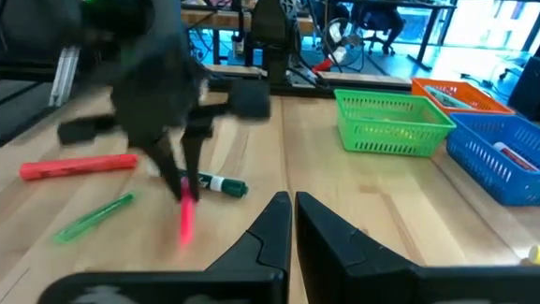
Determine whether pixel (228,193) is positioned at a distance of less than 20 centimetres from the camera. No
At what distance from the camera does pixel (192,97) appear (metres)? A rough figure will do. Approximately 0.23 metres
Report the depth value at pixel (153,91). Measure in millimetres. Approximately 210 millimetres
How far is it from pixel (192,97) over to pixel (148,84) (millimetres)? Approximately 32 millimetres
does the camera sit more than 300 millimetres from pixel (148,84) No
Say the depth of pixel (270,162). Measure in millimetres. Approximately 403 millimetres
